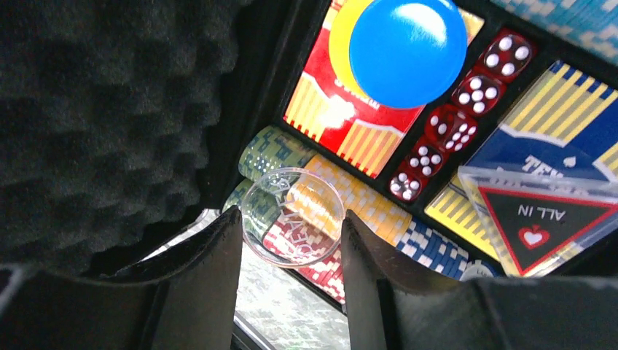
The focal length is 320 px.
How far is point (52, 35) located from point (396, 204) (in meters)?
0.166

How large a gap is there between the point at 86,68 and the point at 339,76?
10.8 centimetres

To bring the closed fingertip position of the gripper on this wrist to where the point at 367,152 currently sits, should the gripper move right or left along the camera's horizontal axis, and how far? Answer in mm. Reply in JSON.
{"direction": "right", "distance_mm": 39}

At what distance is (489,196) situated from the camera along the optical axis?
14.7cm

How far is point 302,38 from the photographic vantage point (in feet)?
0.534

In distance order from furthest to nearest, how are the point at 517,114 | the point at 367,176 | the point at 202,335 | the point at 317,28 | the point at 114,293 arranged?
1. the point at 367,176
2. the point at 317,28
3. the point at 517,114
4. the point at 202,335
5. the point at 114,293

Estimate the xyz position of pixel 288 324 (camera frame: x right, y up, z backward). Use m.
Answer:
(-0.020, -0.150, -0.319)

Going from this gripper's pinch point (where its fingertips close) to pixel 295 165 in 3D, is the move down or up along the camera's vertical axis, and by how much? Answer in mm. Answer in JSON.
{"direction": "up", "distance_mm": 24}

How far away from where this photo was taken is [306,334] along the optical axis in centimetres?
31.3

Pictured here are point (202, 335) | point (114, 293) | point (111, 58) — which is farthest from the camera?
point (111, 58)

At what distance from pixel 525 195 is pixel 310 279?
0.434 ft

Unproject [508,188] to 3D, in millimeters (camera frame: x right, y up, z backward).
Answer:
(92, -5, -143)

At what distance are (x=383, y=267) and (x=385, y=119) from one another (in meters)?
0.100

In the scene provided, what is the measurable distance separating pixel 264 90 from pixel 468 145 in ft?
0.355

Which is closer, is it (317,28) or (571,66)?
(571,66)

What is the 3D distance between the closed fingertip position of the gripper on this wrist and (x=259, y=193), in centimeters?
2.0

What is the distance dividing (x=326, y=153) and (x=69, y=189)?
12.8 centimetres

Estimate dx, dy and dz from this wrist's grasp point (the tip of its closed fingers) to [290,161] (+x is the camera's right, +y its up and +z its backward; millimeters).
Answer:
(-4, 26, -33)

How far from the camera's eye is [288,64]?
0.554ft

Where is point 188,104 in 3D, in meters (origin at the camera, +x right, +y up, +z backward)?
(-0.065, 0.039, -0.169)

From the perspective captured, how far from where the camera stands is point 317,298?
284 millimetres

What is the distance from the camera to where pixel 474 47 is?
0.446ft

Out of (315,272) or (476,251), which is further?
(315,272)

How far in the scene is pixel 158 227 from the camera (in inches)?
8.39

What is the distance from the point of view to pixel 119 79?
0.389 feet

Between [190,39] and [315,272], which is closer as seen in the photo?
[190,39]

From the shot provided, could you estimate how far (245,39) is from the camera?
0.531 ft
